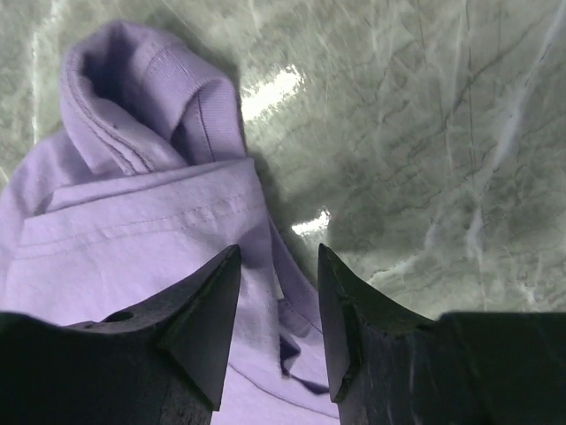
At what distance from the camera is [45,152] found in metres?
0.156

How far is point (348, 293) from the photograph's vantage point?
3.63 inches

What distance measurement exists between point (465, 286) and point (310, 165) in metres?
0.082

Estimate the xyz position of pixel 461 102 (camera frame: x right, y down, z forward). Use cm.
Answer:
(5.7, -3.6, 11.4)

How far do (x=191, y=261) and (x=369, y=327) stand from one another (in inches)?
4.16

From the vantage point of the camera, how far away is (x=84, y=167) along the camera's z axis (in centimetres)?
15.4

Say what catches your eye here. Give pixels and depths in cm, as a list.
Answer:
- sleeve (133, 98): 13.3 cm

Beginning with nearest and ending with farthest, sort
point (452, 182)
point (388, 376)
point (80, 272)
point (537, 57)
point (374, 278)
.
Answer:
point (388, 376)
point (537, 57)
point (452, 182)
point (374, 278)
point (80, 272)

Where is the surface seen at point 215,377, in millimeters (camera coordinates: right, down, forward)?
(-22, 50, 103)

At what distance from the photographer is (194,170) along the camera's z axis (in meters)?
0.141

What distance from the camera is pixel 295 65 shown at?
0.124 meters

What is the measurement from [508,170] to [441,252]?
0.131 feet

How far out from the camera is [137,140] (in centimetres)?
13.1

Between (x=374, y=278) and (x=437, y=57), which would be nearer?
(x=437, y=57)

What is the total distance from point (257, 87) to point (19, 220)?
14.3 centimetres

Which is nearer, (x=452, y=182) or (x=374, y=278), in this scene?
(x=452, y=182)

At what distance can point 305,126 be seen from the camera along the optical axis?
134 mm

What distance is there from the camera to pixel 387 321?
0.234 feet
